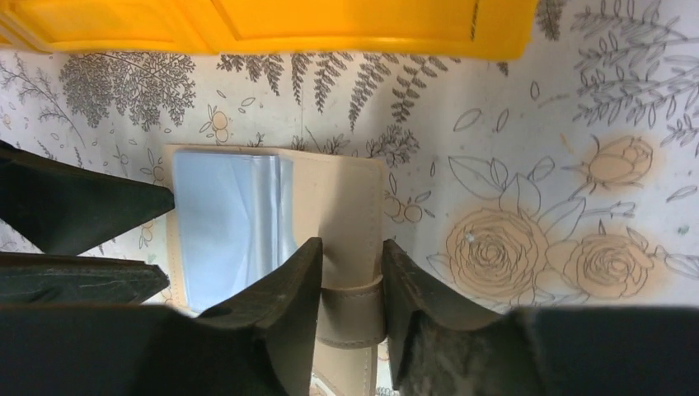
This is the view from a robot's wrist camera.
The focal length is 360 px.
In this image, the depth of the point at 468,96 is roughly 14.2 centimetres.
A string stretched from the point at 444,81 to the point at 120,293 would measure 15.7 centimetres.
Looking through the camera, the point at 120,293 is about 14.3 centimetres away.
Between the point at 434,266 and the point at 90,109, the object deeper in the scene is the point at 90,109.
In terms of distance to the camera, between the point at 17,223 and the point at 444,81 the larger belongs to the point at 17,223.
